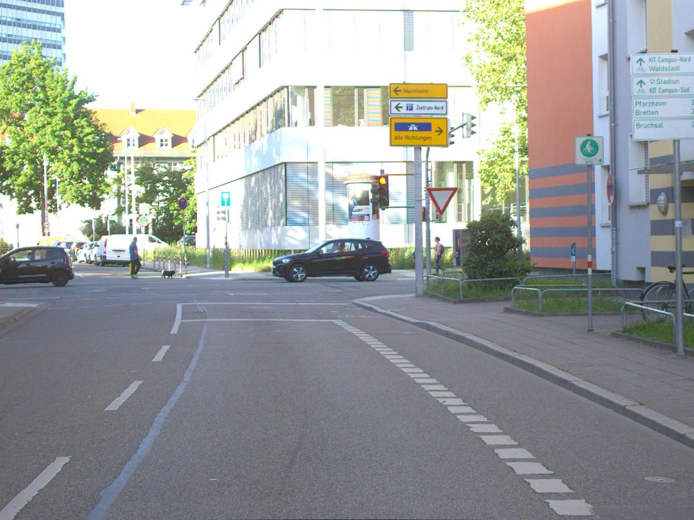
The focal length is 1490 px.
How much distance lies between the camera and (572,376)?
15.8 meters

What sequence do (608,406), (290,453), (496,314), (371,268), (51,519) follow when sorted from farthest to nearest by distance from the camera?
1. (371,268)
2. (496,314)
3. (608,406)
4. (290,453)
5. (51,519)

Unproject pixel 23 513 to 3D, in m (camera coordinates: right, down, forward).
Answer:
(-1.82, 1.41, 8.34)

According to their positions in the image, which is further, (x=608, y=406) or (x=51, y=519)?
(x=608, y=406)

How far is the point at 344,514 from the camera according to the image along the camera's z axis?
8225 mm

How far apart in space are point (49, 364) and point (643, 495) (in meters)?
12.3

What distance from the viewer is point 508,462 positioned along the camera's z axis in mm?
10063

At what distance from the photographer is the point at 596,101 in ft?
128

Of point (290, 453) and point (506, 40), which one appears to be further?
point (506, 40)

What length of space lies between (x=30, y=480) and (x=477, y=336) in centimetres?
1358

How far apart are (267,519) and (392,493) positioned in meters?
1.07

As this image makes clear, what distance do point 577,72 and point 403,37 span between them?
3411 centimetres

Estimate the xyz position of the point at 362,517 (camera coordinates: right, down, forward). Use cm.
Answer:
(9, 138, 805)

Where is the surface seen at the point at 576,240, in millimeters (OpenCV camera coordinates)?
(6296, -521, 40804)

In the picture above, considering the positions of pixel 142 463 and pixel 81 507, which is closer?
pixel 81 507

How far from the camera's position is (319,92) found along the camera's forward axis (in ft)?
240

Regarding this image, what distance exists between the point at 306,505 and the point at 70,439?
3.62m

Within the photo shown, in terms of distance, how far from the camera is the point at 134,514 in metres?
8.22

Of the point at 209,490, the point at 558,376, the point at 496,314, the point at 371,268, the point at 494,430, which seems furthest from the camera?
the point at 371,268

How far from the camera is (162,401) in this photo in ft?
46.0

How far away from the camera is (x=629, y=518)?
7944 mm

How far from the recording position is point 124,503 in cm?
847

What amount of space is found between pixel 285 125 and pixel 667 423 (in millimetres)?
66569
